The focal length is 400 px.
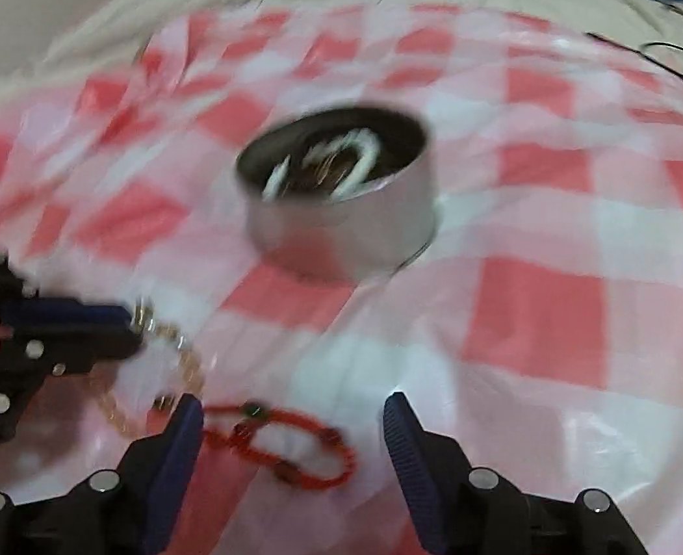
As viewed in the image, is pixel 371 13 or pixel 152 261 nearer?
pixel 152 261

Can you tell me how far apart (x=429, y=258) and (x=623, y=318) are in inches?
3.59

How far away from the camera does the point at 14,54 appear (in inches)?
18.90

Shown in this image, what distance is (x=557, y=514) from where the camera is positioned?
0.224 ft

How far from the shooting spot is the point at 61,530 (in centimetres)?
5.2

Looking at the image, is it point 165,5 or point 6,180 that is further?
point 165,5

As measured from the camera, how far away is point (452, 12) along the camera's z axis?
15.04 inches

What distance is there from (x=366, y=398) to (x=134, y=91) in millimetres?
439

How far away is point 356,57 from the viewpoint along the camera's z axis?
37.6 centimetres

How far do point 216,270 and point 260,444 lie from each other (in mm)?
98

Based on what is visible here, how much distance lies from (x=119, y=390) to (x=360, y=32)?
0.44 metres

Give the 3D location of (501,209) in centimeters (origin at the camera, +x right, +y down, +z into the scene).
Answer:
(8.0, -3.4, 18.6)

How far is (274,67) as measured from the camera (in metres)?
0.38

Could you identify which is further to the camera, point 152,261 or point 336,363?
point 152,261

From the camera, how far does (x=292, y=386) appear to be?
142 mm

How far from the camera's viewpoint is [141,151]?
234 mm

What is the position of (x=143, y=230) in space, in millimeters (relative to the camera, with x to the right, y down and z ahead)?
(-112, -28, 208)
